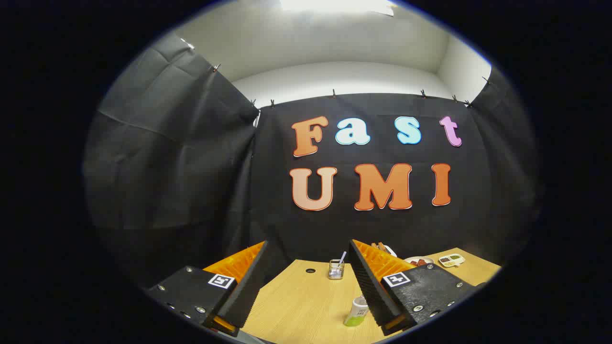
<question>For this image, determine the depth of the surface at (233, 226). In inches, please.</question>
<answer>Roughly 32.5 inches.</answer>
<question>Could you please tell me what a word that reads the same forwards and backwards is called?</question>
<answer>It is called a palindrome.</answer>
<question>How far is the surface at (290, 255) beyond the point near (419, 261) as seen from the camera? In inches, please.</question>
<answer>Roughly 12.4 inches.</answer>
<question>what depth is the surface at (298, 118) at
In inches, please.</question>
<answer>Roughly 44.8 inches.</answer>
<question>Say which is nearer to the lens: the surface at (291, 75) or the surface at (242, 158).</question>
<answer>The surface at (242, 158).</answer>
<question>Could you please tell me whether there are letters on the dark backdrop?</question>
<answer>Yes, there are.</answer>
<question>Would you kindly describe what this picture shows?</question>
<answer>A fisheye view shows a gripper with orange and black fingers over a light wooden table holding a few small items, with colorful letters spelling "Fast UMI" on a black curtain behind it.</answer>
